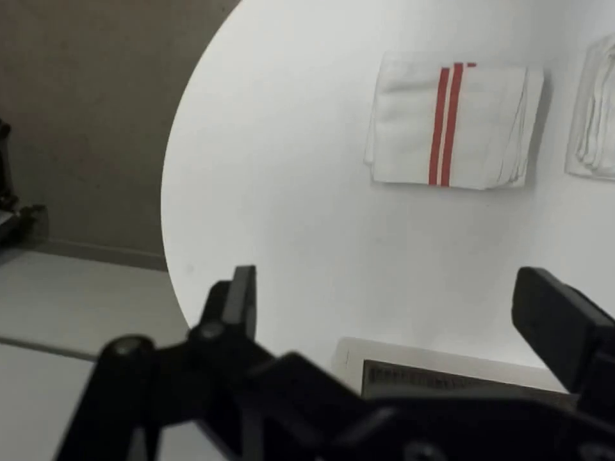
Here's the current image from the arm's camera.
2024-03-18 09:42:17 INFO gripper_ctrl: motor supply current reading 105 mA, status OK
Operator: ok so the point at <78, 333> and the point at <220, 102>, which one is further away from the camera in this shot
Answer in a sentence.
Robot: Depth comparison of the point at <78, 333> and the point at <220, 102>: the farther is the point at <78, 333>.
Operator: Say the depth of the red-striped towel @ <454, 125>. Answer in a sentence.
Robot: The z-distance from the camera to the red-striped towel @ <454, 125> is 22.8 in.
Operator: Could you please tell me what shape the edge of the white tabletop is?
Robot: Curved, like part of a circle.
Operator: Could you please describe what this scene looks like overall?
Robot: The view looks down at a white surface with a curved edge, on which folded white cloths and a pale, flat object with a dark panel are resting. One of the cloths has red stripes. Black gripper parts fill the lower part of the picture, and a grey floor and wall area can be seen to the left.
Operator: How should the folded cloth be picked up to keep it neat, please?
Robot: Gently, gripping all its layers together.
Operator: Let me know the depth of the point at <312, 360>. Answer in a sentence.
Robot: Relative to the camera, the point at <312, 360> sits at a depth of 31.6 in.
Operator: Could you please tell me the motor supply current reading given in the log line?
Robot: The motor supply current reading is 105 mA.
